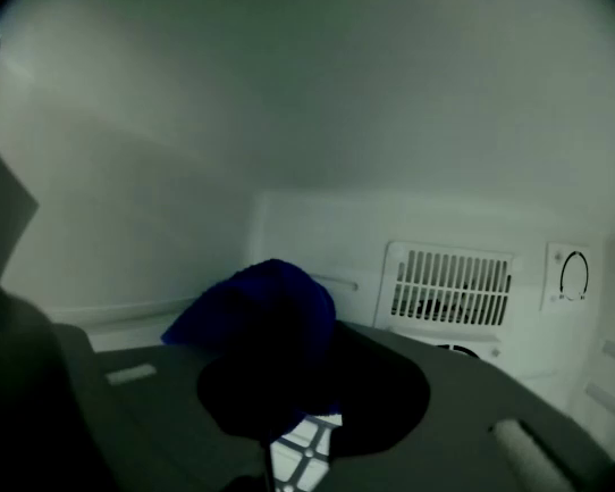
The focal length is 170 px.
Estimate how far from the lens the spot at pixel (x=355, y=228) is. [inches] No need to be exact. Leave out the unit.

5

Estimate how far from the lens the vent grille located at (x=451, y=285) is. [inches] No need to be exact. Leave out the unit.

4

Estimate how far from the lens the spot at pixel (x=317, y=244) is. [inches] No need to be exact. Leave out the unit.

5

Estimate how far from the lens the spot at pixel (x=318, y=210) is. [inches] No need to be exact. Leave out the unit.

5

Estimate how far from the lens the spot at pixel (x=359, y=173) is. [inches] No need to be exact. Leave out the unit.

4

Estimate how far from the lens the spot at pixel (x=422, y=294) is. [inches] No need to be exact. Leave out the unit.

4

